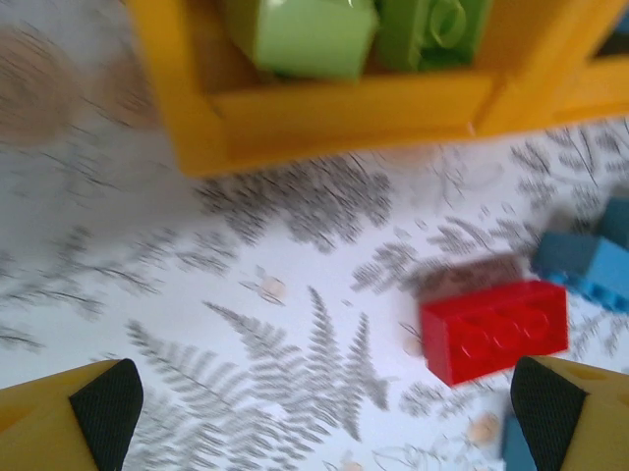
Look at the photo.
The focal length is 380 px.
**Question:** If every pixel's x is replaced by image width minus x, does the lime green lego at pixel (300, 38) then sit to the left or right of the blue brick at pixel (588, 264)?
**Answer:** right

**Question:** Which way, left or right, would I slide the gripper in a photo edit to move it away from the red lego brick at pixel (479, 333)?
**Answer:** left

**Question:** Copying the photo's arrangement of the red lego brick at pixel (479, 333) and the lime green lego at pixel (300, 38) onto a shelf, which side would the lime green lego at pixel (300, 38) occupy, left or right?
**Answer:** left

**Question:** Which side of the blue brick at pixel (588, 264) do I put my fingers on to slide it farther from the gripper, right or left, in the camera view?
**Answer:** left

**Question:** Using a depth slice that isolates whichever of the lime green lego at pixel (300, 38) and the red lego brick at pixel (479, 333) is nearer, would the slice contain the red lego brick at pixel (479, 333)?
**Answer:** no

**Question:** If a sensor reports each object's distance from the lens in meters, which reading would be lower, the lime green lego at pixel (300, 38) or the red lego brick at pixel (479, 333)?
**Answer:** the lime green lego

